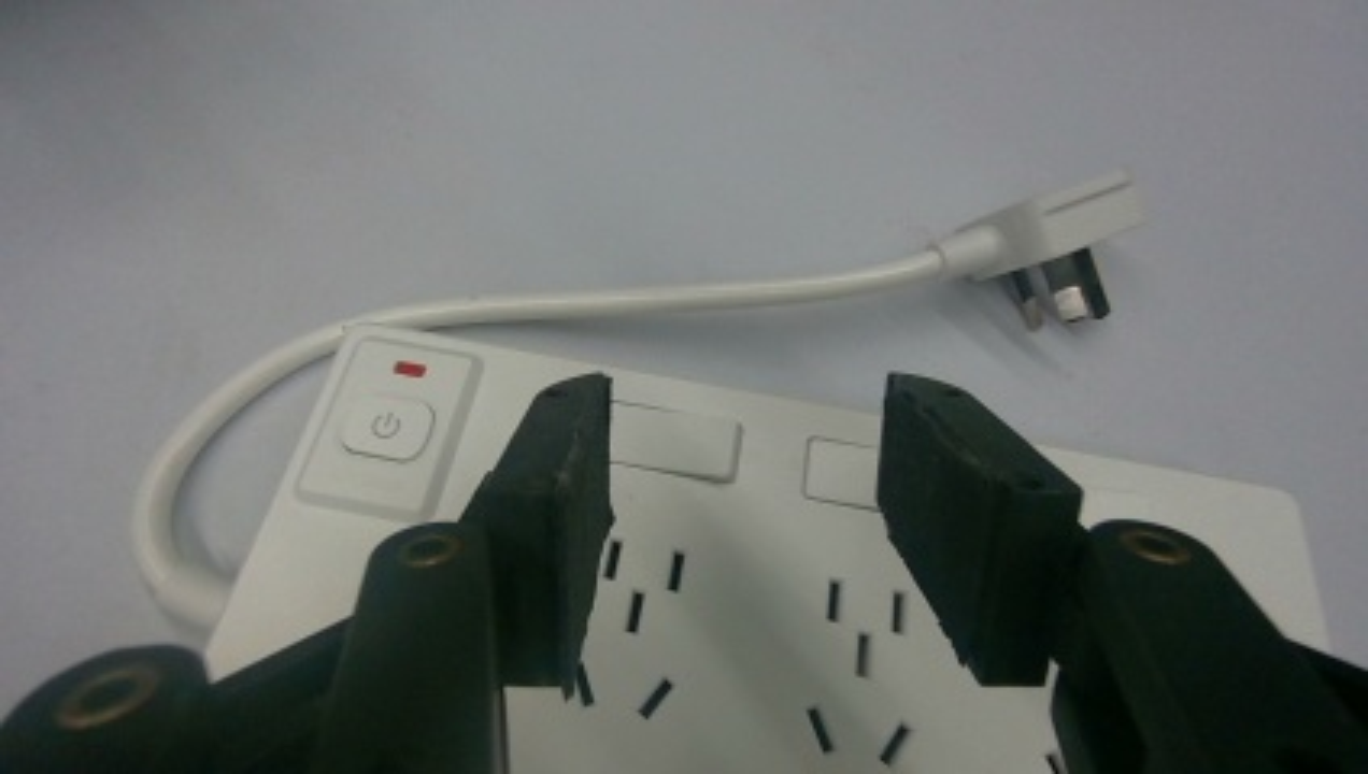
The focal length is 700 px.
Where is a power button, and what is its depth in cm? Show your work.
Pixel: (385, 430)
Edges: (343, 428), (430, 428)
Size in pixels = 430 − 343 = 87 px
Actual size ≈ 1.8 cm
Distance = focal length × actual size / size in pixels = 700 × 1.8 / 87 = 14.5 cm
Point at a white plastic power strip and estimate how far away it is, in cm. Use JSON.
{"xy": [772, 665], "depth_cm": 13.2}
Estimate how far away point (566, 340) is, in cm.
18.6
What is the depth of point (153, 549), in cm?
14.9
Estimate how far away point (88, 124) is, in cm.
21.1
